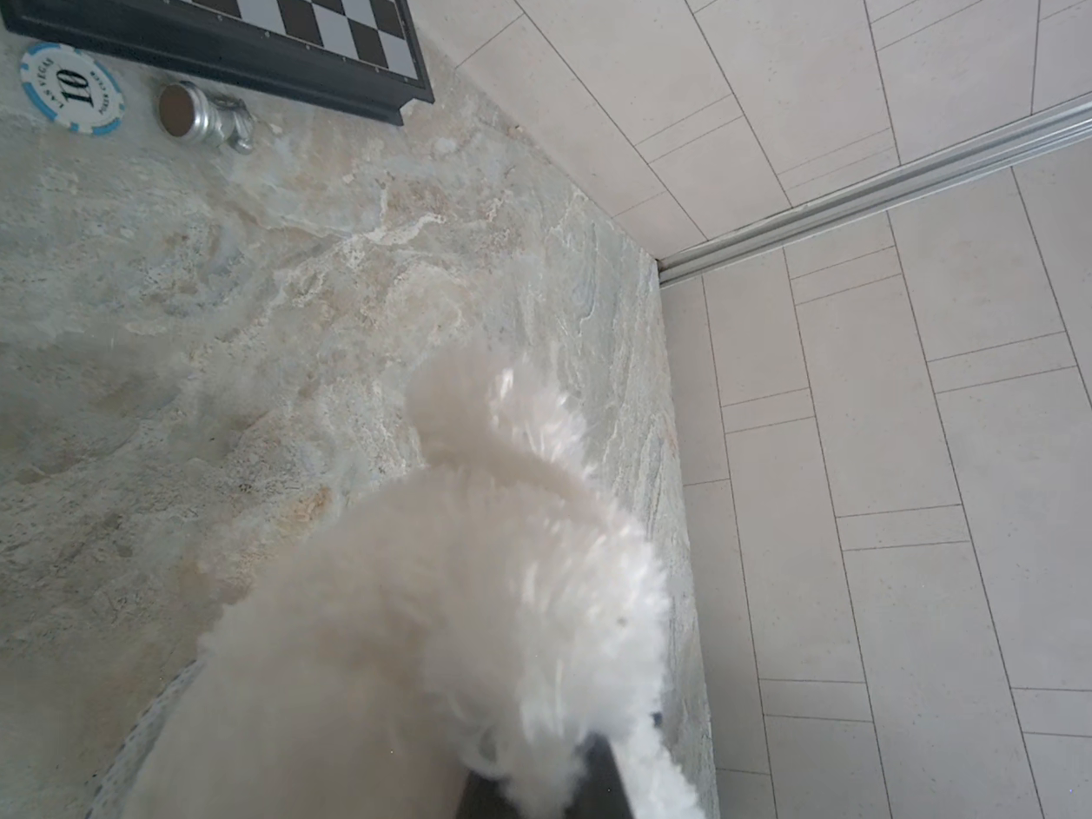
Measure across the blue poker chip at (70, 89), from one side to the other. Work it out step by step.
True size ≈ 3.7 cm
Edges: (50, 121), (91, 59)
Size in pixels = √((91 - 50)² + (121 - 59)²) = 74 px
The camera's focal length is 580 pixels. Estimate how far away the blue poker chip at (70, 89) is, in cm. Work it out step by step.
Distance = focal length · true size / size in pixels = 580 · 3.7 / 74 = 29.0 cm
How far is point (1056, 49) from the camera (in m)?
0.60
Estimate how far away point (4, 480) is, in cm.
22.9
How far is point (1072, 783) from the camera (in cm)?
56.2
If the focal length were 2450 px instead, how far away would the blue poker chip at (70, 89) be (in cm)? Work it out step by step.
Distance = focal length · true size / size in pixels = 2450 · 3.7 / 74 = 122.5 cm
